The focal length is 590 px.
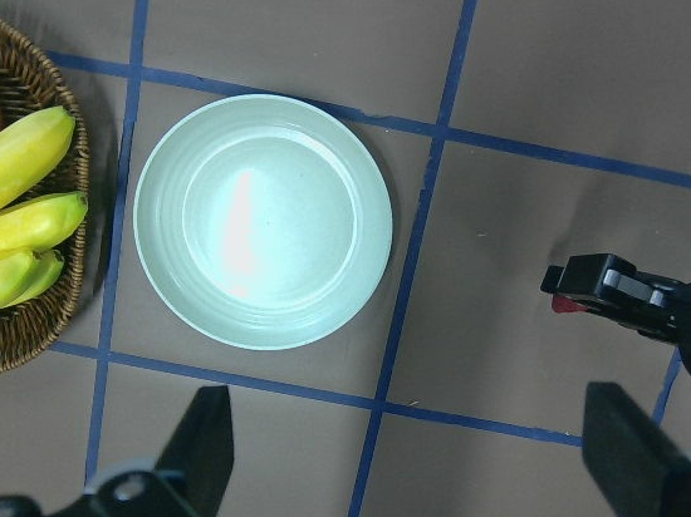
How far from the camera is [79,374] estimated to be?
0.509m

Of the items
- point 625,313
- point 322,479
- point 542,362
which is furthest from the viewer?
point 322,479

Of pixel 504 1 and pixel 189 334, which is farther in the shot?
pixel 189 334

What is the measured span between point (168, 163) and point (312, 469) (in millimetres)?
288

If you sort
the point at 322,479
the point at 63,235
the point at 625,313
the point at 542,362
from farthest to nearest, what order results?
1. the point at 322,479
2. the point at 542,362
3. the point at 63,235
4. the point at 625,313

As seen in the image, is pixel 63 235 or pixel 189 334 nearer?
pixel 63 235

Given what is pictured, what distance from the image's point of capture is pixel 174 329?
19.53 inches

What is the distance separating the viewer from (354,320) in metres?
0.488

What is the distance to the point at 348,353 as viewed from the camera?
0.495 m

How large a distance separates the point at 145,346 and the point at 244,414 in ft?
0.334

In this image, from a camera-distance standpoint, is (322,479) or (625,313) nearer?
(625,313)

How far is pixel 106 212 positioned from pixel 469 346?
12.42 inches

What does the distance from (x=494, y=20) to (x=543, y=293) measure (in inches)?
8.53

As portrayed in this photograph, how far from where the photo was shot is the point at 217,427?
133mm

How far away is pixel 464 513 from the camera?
1.723 ft

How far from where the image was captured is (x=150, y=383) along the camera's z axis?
20.00 inches

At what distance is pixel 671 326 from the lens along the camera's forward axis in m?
0.327

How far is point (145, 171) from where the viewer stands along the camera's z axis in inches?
17.38

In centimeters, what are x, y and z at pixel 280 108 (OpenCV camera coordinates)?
(-4.8, -11.1, 43.5)

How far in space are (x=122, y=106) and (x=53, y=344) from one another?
20.9 cm

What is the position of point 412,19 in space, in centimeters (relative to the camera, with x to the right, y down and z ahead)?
(5.0, -17.9, 43.6)

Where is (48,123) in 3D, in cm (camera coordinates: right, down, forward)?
(-20.2, -9.2, 40.5)

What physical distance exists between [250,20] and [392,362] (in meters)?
0.293
